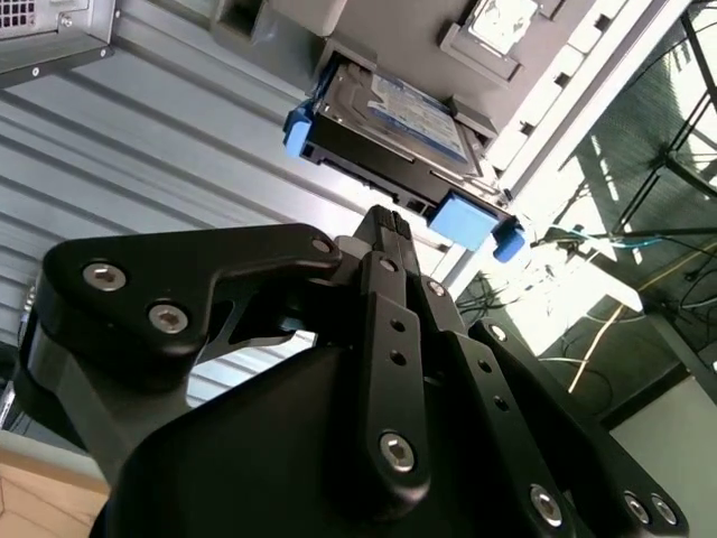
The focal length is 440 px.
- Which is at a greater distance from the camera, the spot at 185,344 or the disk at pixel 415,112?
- The disk at pixel 415,112, it's more distant.
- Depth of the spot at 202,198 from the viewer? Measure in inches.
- About 15.1in from the camera.
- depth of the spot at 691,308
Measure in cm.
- Close to 139.1cm.
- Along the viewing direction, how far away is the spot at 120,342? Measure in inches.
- 2.6in.
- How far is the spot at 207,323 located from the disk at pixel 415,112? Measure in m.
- Around 0.211m.
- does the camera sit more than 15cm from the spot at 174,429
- No.
